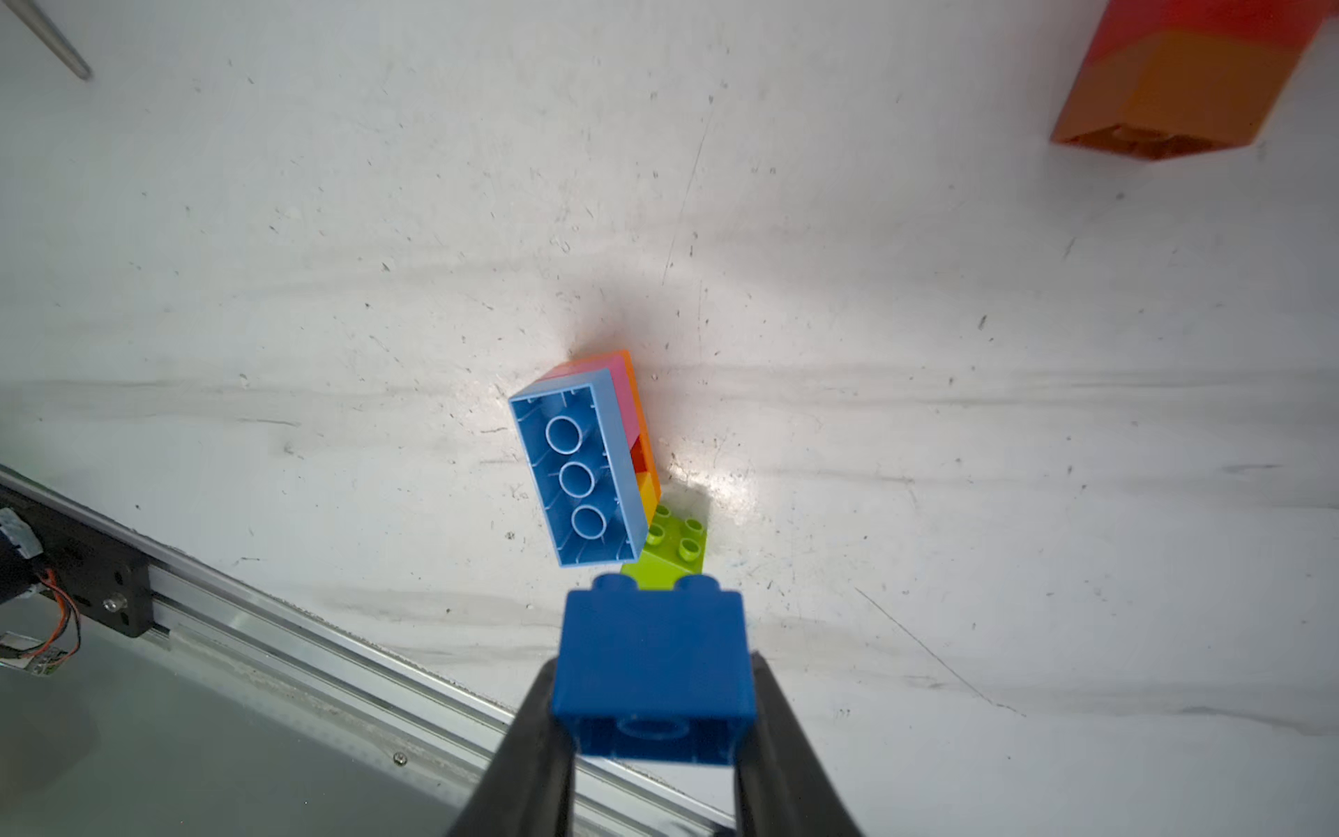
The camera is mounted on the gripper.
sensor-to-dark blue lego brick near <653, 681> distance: 0.074 meters.
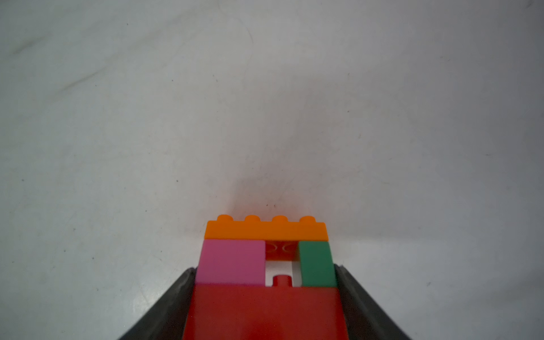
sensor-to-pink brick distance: 0.083 meters.
